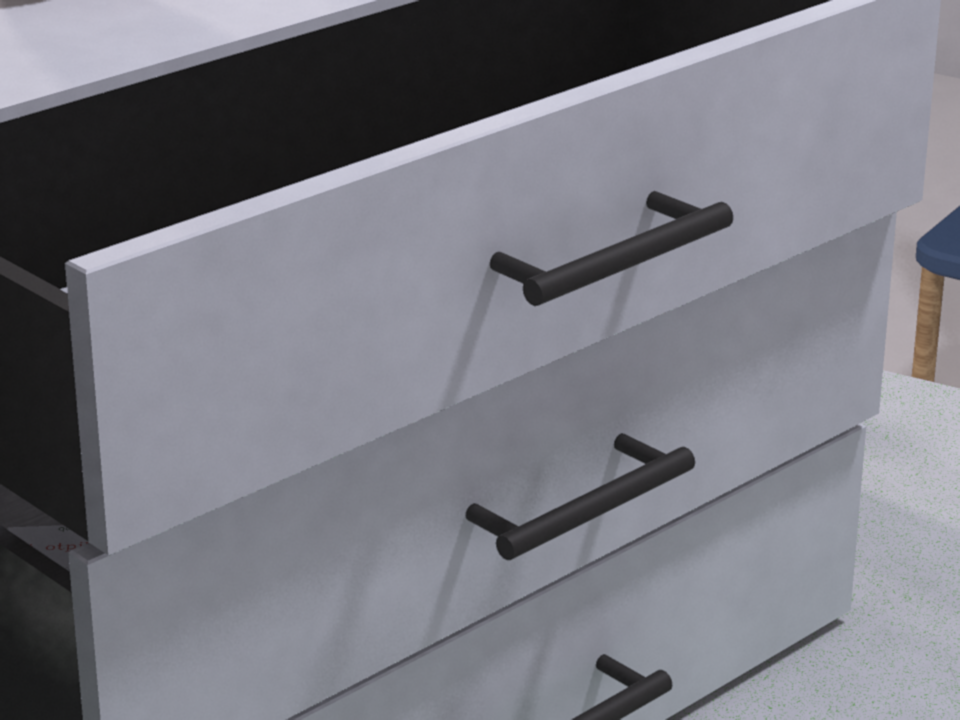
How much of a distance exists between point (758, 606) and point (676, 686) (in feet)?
0.203

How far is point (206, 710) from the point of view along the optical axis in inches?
36.40

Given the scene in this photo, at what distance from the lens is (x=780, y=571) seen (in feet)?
3.902

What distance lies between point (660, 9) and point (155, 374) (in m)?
0.459

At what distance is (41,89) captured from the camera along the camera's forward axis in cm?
92.4

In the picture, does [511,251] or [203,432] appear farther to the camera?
[511,251]

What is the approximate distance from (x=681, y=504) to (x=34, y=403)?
35.5cm

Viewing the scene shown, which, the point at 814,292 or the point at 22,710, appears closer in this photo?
the point at 22,710

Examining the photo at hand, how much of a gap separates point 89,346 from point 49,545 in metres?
0.234

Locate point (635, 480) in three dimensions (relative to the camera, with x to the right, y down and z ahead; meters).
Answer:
(0.066, 0.051, 1.011)

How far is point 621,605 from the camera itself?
1.105 meters

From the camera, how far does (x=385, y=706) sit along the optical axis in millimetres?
1010

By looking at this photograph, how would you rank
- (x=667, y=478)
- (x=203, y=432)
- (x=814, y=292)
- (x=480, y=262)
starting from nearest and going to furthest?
(x=203, y=432)
(x=480, y=262)
(x=667, y=478)
(x=814, y=292)

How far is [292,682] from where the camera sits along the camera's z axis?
95.4 centimetres

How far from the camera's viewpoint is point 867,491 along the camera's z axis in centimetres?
137.4

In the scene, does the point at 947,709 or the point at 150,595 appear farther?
the point at 947,709

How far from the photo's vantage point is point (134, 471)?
83.8 cm

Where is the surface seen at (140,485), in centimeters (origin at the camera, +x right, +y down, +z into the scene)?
(-11.9, 4.4, 84.2)

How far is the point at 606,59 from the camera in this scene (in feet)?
3.993

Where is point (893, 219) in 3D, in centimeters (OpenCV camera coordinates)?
(19.7, -6.7, 114.1)

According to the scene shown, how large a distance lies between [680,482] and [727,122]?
179mm

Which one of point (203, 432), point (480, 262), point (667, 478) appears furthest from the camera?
point (667, 478)

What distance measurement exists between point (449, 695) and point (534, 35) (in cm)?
33.6
